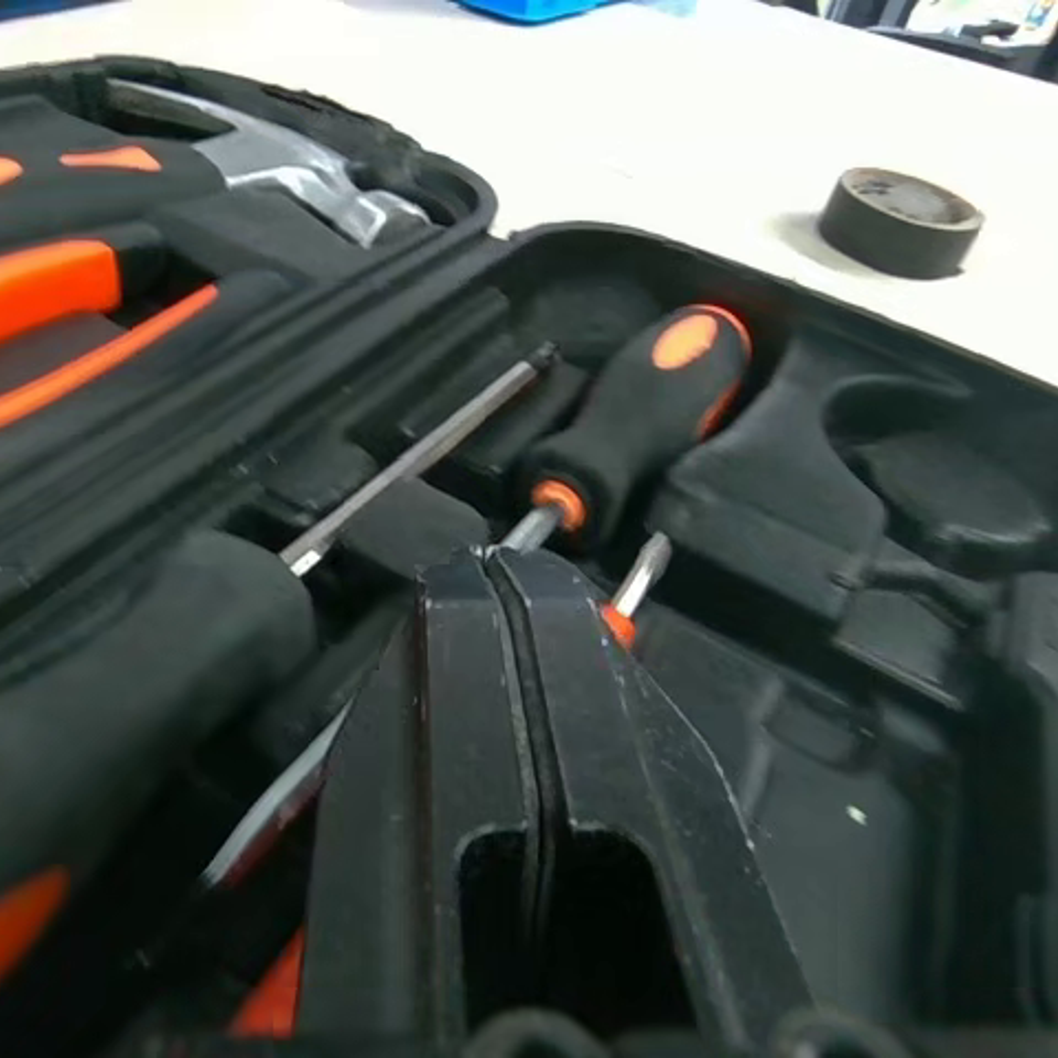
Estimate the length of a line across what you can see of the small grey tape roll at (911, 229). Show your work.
Physical span ≈ 4.8 cm
Edges: (832, 194), (967, 254)
Span in the image = √((967 − 832)² + (254 − 194)²) = 148 px
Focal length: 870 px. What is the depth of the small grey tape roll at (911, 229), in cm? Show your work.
Distance from the camera = focal length × physical span / span in the image = 870 × 4.8 / 148 = 28.2 cm
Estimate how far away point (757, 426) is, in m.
0.164
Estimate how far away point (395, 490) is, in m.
0.140
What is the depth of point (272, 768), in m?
0.110
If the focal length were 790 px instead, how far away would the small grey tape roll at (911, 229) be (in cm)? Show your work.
Distance from the camera = focal length × physical span / span in the image = 790 × 4.8 / 148 = 25.6 cm
